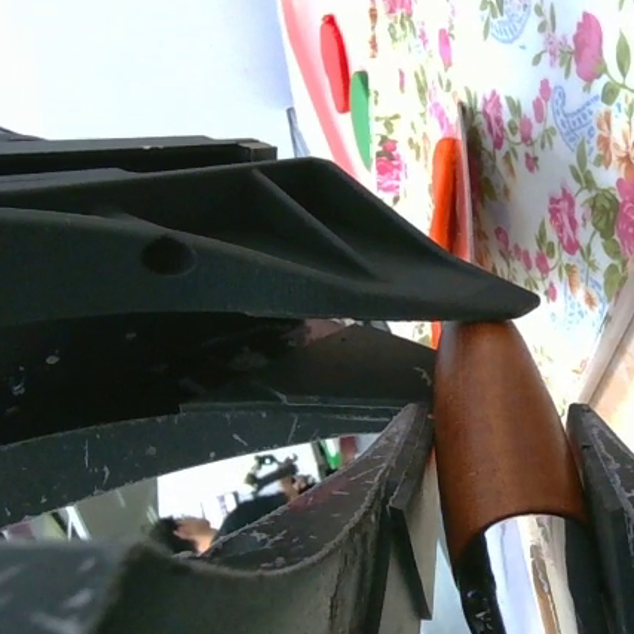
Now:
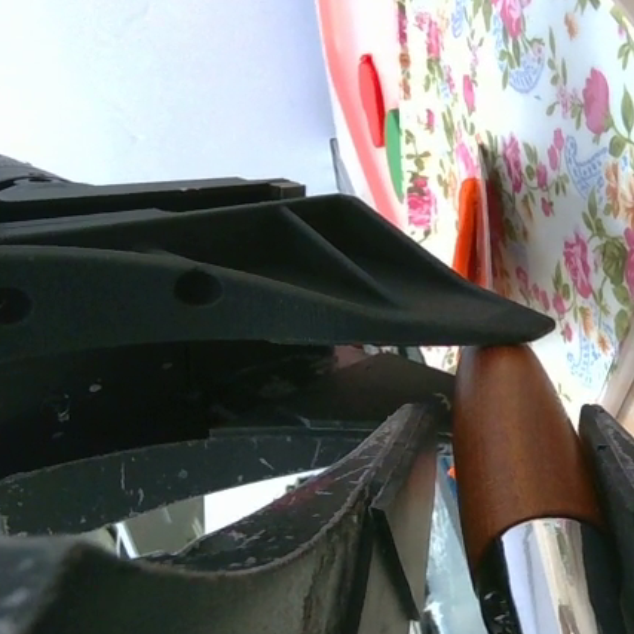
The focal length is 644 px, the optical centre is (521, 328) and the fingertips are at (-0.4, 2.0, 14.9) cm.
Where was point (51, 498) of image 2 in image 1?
[8, 477]
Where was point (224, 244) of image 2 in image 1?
[192, 208]
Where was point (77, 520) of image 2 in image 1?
[37, 500]
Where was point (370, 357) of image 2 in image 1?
[344, 328]
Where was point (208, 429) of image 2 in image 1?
[178, 405]
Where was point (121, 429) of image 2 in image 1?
[83, 404]
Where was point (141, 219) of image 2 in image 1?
[102, 179]
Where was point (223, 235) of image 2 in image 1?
[190, 198]
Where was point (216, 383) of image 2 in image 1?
[182, 355]
